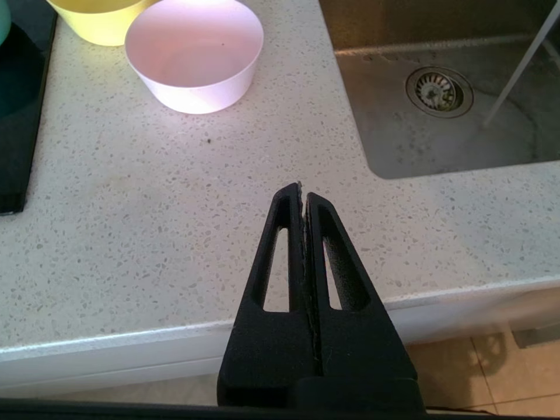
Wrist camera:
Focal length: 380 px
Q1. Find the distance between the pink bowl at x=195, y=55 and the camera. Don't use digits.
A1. Three hundred sixty-two millimetres

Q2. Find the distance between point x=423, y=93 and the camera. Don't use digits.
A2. Six hundred eleven millimetres

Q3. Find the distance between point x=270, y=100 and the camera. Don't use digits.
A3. Three hundred fifty-one millimetres

